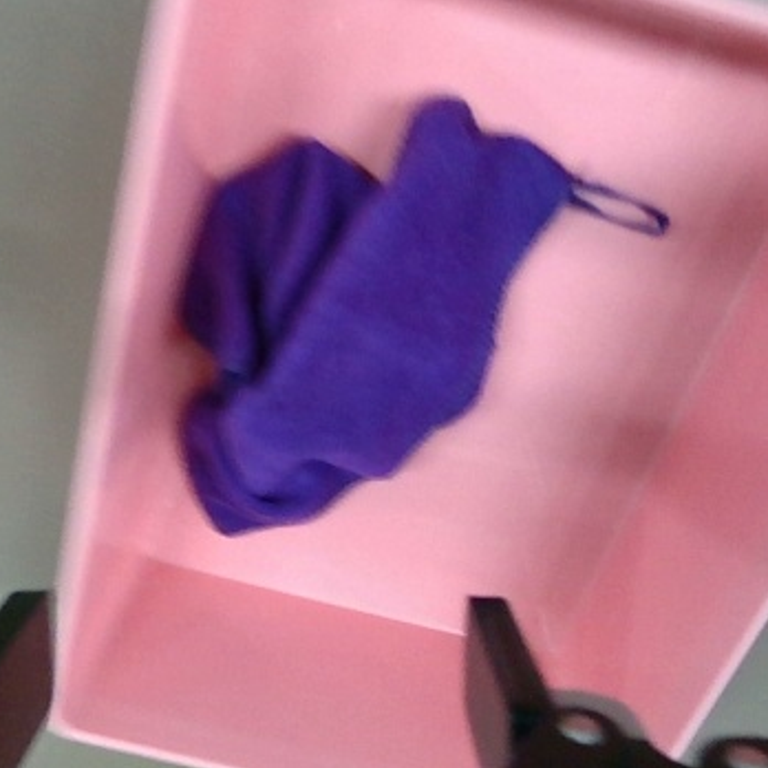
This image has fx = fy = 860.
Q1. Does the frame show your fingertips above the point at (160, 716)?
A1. Yes.

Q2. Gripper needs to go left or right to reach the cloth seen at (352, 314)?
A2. Right, that's it.

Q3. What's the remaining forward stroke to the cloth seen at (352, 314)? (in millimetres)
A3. Approximately 154 millimetres.

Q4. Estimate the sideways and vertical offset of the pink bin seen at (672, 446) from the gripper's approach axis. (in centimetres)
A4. It's 16.8 centimetres right and 2.3 centimetres down in the gripper's frame.

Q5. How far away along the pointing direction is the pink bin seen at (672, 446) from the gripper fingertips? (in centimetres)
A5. Estimated 21.1 centimetres.

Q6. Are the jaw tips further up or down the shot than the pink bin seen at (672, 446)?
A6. The jaw tips are further down in the shot.

